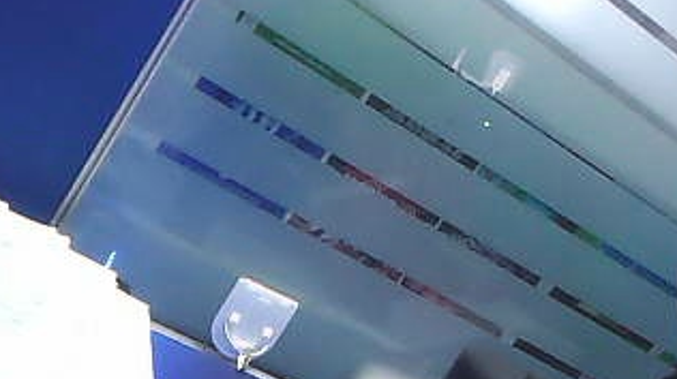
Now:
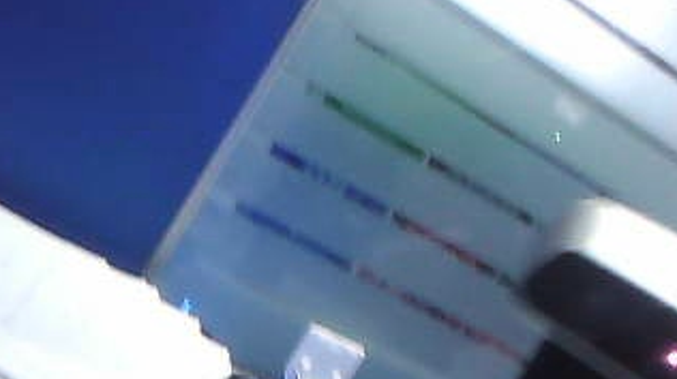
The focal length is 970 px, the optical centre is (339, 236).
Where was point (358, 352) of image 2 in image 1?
[291, 303]
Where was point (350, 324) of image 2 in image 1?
[282, 275]
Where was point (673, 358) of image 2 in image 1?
moved
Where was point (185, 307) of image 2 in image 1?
[105, 259]
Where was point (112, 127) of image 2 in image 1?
[14, 51]
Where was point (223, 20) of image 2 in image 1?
out of view
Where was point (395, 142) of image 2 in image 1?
[332, 78]
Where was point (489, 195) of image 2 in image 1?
[432, 138]
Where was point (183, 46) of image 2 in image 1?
out of view
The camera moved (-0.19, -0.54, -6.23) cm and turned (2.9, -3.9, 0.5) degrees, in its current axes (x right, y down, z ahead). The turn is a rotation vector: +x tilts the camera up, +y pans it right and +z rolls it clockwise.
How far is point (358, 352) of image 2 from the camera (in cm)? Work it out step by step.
Same point in image 1: (291, 303)
Lens distortion: small
With the camera's turn undone = (291, 303) rotated by (-2.9, 3.9, -0.5) degrees = (358, 353)
Shift in y = 353 - 352 = 1 px, too small to triangulate
Estimated depth: about 90.5 cm
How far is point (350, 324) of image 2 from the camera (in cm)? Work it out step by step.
Same point in image 1: (282, 275)
Lens distortion: small
With the camera's turn undone = (282, 275) rotated by (-2.9, 3.9, -0.5) degrees = (349, 324)
Shift in x = 349 - 350 = -1 px, too small to triangulate
Estimated depth: about 90.0 cm
